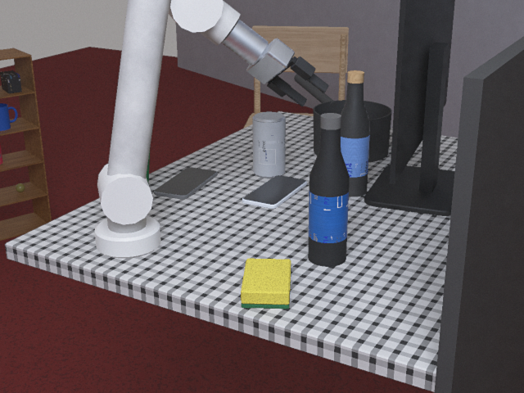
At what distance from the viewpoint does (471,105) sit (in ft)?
2.506

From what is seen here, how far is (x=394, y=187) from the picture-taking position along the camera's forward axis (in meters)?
1.443

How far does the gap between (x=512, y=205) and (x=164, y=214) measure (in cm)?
61.6

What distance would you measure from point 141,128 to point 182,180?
35.7 centimetres

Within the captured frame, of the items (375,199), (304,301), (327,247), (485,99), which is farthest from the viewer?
(375,199)

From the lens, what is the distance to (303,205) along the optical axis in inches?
54.54

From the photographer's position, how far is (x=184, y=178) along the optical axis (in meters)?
1.498

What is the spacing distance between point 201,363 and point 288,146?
0.979 m

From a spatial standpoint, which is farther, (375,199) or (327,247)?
(375,199)

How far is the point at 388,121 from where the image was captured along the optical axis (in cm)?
160.6

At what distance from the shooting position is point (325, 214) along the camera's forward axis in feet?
3.698

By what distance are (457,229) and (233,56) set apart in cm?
517.4

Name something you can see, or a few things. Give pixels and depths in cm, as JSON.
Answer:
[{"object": "bottle", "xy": [328, 198], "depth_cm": 111.7}]

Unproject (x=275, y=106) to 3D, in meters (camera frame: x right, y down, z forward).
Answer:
(0.095, -0.637, 5.315)

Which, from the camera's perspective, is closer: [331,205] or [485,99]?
[485,99]

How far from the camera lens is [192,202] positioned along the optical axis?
1404 mm

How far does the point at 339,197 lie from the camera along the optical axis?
1119mm

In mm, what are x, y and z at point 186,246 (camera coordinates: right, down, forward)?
(-123, 81, 1231)
